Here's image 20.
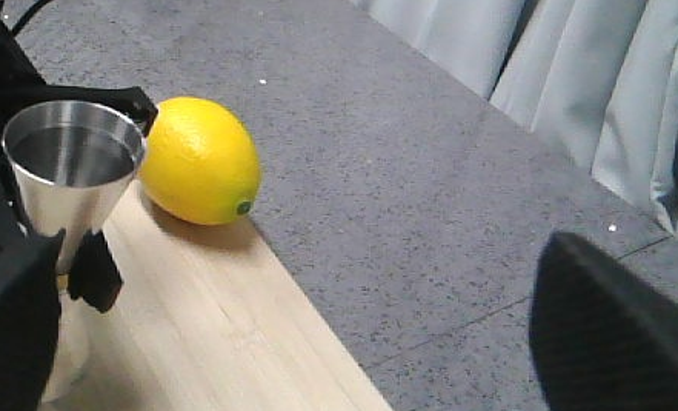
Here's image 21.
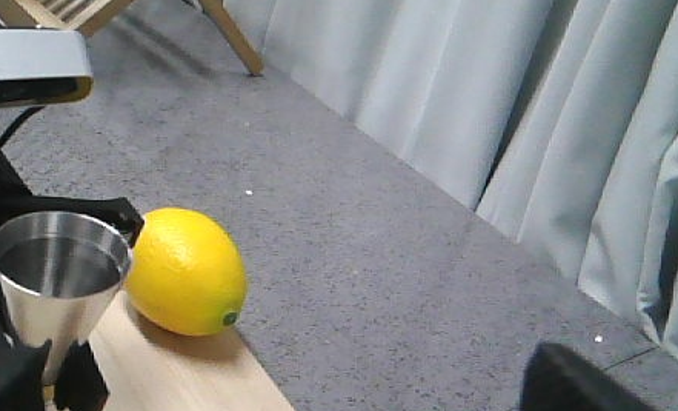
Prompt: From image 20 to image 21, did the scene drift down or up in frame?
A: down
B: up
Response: A

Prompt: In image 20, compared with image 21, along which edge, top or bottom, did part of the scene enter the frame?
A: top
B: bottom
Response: B

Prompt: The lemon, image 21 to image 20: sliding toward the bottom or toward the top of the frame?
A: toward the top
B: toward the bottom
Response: A

